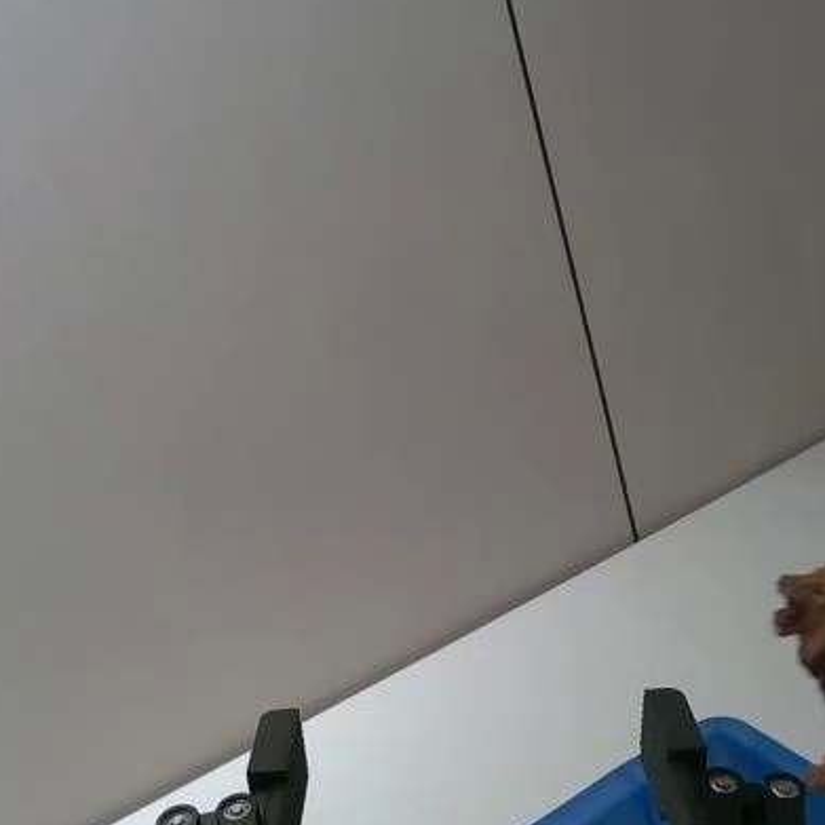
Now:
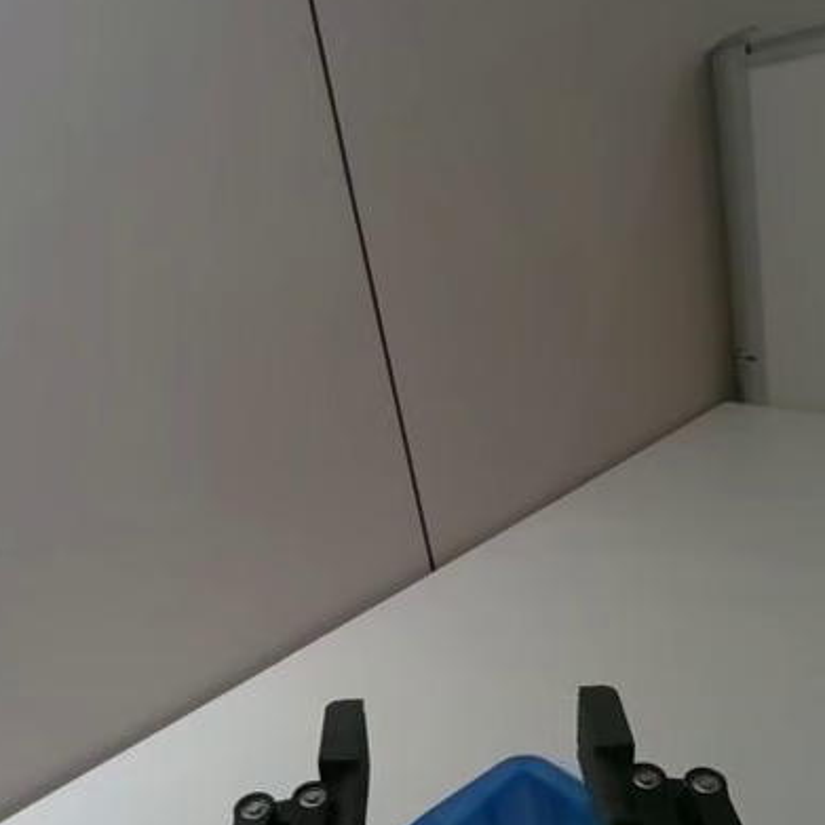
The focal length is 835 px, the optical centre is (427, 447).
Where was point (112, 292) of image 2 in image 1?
[320, 278]
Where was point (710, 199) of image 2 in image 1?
out of view
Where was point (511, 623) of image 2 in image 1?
[715, 595]
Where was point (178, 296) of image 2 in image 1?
[379, 278]
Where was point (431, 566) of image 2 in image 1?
[634, 537]
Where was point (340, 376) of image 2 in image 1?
[536, 348]
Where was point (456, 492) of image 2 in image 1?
[658, 462]
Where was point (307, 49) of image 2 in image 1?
[495, 27]
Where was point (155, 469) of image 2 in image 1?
[362, 442]
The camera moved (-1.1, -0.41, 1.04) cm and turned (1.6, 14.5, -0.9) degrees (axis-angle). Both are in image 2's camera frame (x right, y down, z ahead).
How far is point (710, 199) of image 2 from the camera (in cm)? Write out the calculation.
Same point in image 1: out of view, so can't triangulate
Depth: about 81.0 cm
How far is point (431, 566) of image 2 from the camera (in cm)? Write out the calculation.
Same point in image 1: (634, 537)
Lens distortion: small
Without the rotation = (634, 537) rotated by (-1.6, -14.5, 0.9) degrees = (417, 559)
Disparity in x = 417 - 431 = -14 px
Pixels from centre = 417 - 427 = -10 px
Depth = (focal length * move right - pixels from centre * move ahead) / disparity = (835 * (-1.1) - (-10) * 1.04) / (-14) = (-918.5 - (-10.4)) / (-14) = -908.1 / (-14) = 64.9 cm
